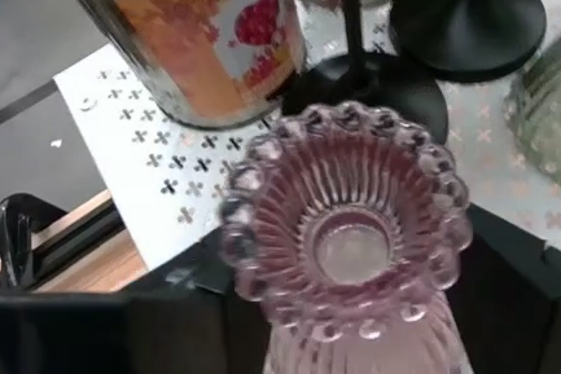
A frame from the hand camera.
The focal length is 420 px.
forward gap from the gripper tips along the gripper's axis to the jar at [183, 4] (m)	0.04
the jar at [183, 4] in-plane end effector correction (m)	0.05 left and 0.05 up
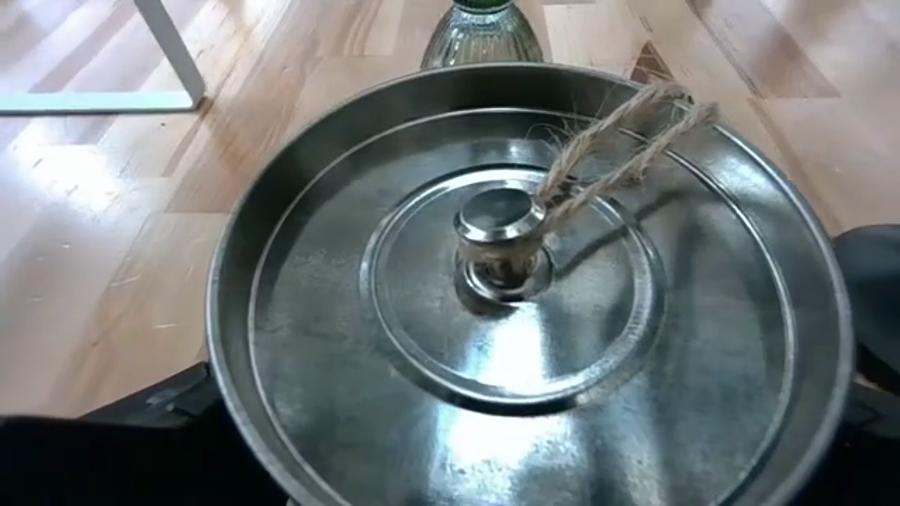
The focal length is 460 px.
the metal tin at [521, 283] in-plane end effector correction (m)	0.00 right and 0.02 up
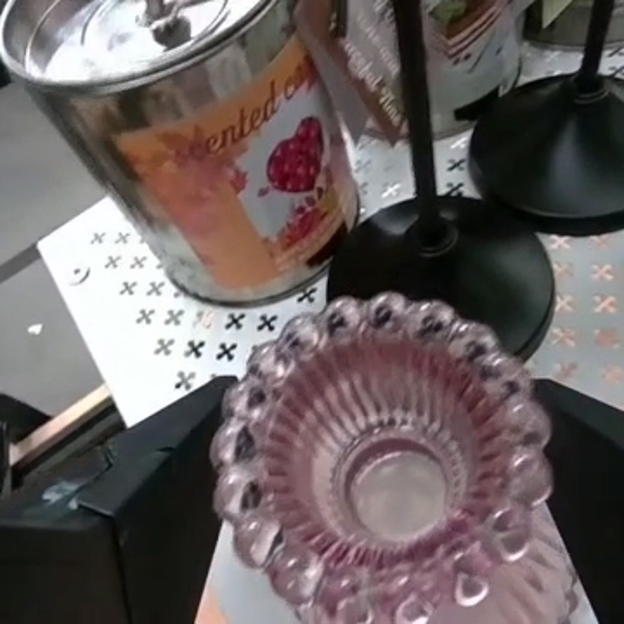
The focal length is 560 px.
the labelled silver tin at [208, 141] in-plane end effector correction (m)	0.04 left and 0.05 up
